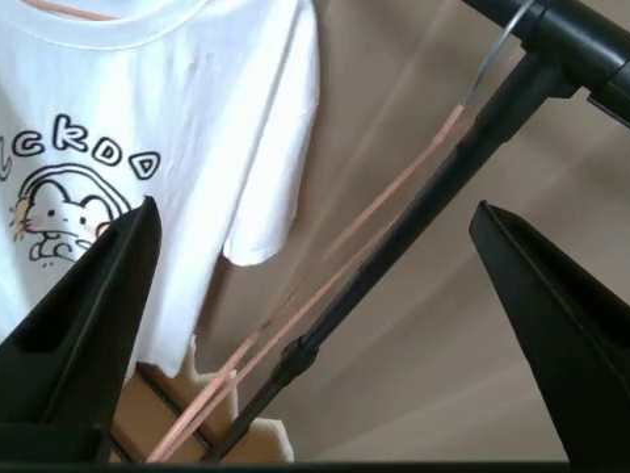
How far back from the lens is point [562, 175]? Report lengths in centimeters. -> 42.5 centimeters
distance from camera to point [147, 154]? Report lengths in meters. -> 0.477 meters
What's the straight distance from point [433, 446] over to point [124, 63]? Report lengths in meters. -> 0.749 meters
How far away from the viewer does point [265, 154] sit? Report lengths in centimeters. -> 52.0 centimeters
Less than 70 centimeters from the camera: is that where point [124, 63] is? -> yes
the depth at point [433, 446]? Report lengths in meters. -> 0.749 meters
